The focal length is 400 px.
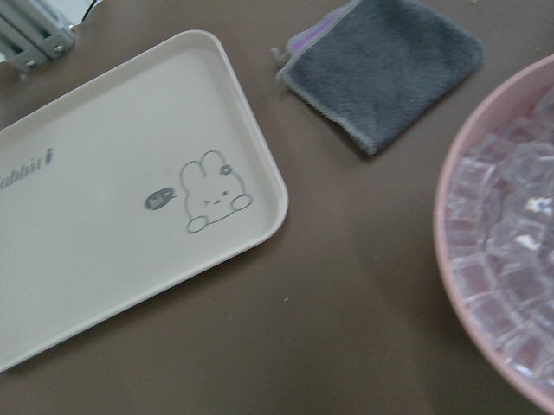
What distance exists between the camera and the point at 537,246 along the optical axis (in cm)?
24.0

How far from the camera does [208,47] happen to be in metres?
0.383

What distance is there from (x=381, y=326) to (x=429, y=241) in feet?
0.238

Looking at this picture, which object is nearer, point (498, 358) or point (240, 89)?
point (498, 358)

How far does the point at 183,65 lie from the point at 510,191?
302 millimetres

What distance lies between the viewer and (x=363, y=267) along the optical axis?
30.5 cm

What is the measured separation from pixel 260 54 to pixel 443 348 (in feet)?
0.955

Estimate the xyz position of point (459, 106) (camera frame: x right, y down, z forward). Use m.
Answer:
(0.146, -0.080, 0.322)

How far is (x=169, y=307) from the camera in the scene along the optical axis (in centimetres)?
32.7

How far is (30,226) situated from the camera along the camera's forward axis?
0.373m

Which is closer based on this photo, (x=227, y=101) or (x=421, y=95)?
(x=421, y=95)

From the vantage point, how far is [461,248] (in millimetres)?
242

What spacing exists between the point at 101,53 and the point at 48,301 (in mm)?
250

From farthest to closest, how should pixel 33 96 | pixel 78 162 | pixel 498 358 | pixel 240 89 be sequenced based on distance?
pixel 33 96
pixel 78 162
pixel 240 89
pixel 498 358

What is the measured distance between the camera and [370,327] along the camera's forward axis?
0.292 meters

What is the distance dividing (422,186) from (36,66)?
1.339ft

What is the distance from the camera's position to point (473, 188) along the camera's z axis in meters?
0.241

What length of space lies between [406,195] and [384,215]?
2.3cm

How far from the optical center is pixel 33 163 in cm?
39.2

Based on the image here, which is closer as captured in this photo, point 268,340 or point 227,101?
point 268,340

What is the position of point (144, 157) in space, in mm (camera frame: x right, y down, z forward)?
(-123, -45, 368)

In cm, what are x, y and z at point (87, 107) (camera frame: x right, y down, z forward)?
(-18.9, -9.8, 39.7)

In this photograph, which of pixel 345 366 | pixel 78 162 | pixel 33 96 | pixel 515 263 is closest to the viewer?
pixel 515 263
